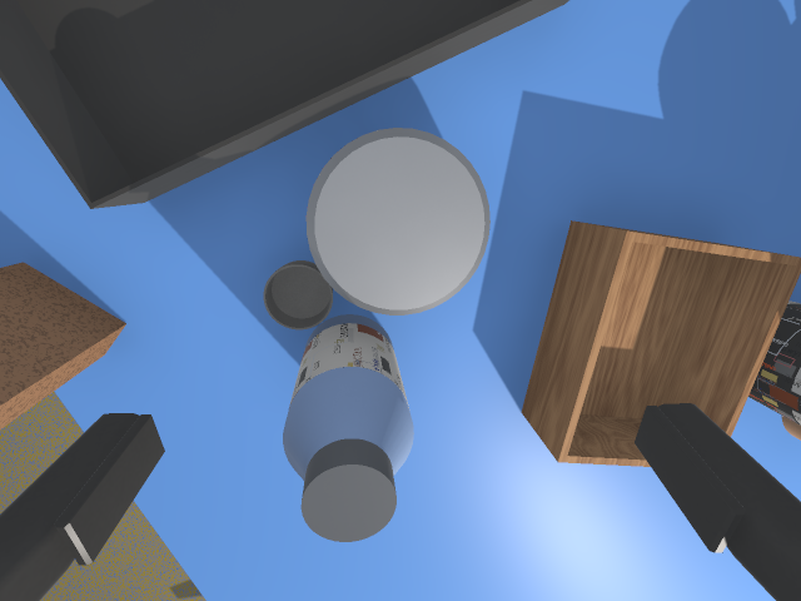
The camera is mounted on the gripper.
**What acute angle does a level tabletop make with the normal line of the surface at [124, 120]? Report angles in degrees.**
90

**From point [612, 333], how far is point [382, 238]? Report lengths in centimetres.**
16

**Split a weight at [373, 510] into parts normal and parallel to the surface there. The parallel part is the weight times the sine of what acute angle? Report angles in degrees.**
0

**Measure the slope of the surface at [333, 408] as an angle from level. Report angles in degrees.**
60

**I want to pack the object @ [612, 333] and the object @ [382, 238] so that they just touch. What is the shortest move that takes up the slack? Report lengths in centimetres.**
6

